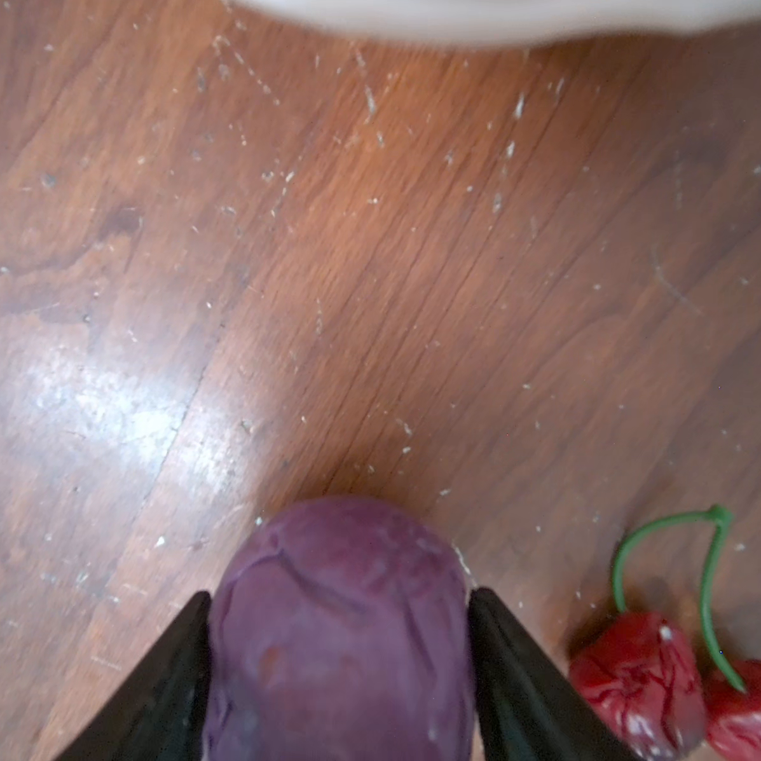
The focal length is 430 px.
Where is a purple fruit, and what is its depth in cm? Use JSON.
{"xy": [339, 624], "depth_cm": 7.0}
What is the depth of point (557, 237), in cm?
10.0
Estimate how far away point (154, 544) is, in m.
0.12
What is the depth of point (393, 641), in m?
0.07
